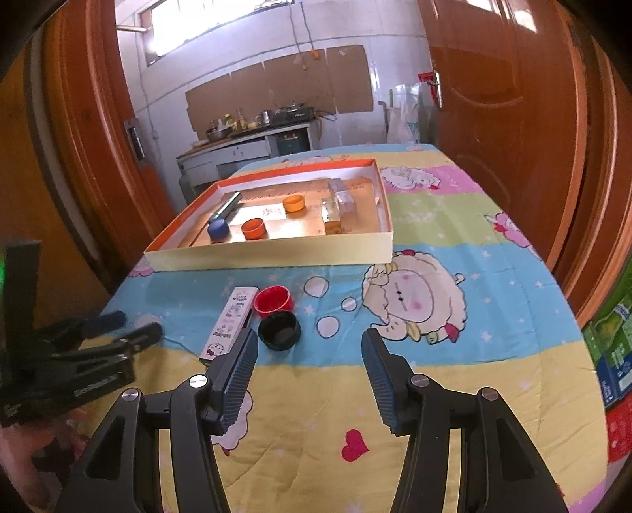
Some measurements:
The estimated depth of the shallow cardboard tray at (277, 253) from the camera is 9.0 inches.
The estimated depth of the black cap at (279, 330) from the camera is 6.9 inches.
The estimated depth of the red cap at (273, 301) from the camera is 7.8 inches.
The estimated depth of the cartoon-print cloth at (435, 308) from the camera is 6.6 inches.
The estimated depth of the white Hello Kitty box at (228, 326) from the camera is 7.0 inches.
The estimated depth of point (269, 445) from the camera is 4.5 inches.
